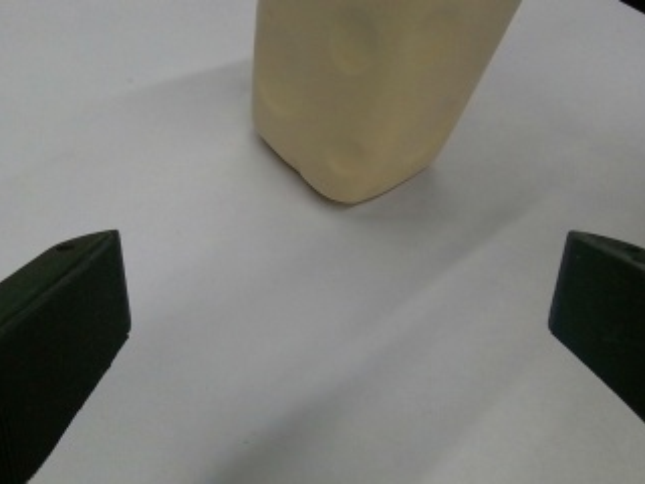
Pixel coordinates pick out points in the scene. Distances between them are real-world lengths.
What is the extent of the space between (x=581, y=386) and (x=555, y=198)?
0.108m

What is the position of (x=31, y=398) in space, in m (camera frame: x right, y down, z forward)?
(-0.042, 0.023, 0.062)

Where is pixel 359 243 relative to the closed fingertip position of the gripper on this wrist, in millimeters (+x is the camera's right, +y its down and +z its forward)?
(10, -6, 87)

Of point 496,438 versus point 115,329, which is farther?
point 496,438

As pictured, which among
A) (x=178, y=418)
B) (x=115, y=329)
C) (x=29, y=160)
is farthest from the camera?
(x=29, y=160)

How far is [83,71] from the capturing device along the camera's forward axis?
235mm

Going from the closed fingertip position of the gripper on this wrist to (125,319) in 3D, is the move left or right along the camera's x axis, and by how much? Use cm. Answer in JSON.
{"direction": "left", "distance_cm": 4.7}

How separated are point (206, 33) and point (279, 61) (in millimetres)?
128

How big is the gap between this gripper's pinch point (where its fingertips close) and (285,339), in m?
0.065

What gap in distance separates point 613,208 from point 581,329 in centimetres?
20.0

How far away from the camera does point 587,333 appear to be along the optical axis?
8.6 centimetres

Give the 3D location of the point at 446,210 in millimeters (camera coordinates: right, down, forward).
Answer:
(62, -16, 222)

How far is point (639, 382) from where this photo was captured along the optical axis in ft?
0.249

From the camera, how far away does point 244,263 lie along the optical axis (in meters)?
0.182

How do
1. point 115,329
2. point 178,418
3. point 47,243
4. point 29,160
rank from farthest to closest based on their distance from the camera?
point 29,160
point 47,243
point 178,418
point 115,329

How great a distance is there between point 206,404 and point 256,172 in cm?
11.2

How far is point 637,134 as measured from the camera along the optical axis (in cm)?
30.2

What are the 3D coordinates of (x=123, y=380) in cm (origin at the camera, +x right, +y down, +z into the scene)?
(-6.8, 4.7, 14.6)

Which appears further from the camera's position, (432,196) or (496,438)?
(432,196)

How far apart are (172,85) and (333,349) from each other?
0.567 feet

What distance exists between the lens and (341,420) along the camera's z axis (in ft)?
0.499

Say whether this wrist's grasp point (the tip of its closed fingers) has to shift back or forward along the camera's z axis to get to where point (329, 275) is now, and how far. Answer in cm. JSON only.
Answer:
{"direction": "forward", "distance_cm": 7.4}

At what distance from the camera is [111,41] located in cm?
25.4

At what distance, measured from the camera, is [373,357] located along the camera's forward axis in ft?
0.552

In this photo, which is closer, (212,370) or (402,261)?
(212,370)

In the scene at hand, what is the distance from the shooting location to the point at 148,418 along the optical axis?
0.141m

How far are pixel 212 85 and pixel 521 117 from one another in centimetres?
19.6
